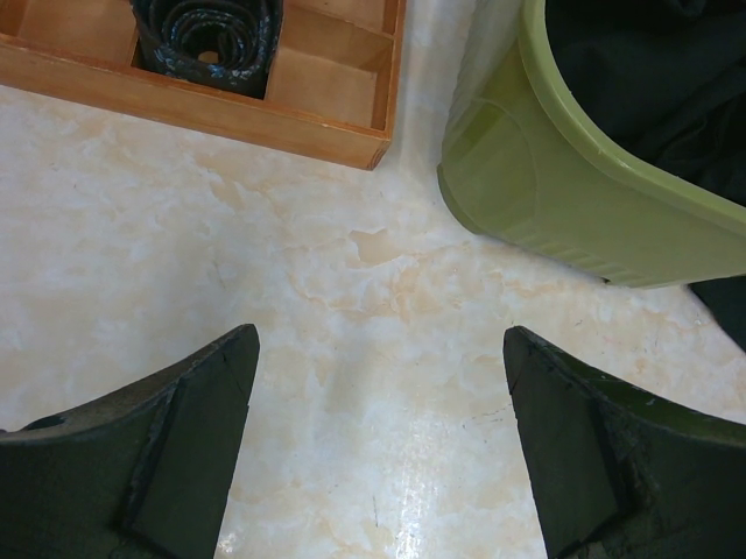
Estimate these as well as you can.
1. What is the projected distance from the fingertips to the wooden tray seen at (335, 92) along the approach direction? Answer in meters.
0.268 m more.
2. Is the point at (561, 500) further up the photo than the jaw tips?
No.
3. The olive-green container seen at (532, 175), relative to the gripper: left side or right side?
Pretty sure it's right.
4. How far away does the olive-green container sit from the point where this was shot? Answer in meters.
0.266 m.
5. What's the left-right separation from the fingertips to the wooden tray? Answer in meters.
It comes to 0.039 m left.
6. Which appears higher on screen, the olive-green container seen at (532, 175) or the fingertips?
In the image, the olive-green container seen at (532, 175) appears higher than the fingertips.
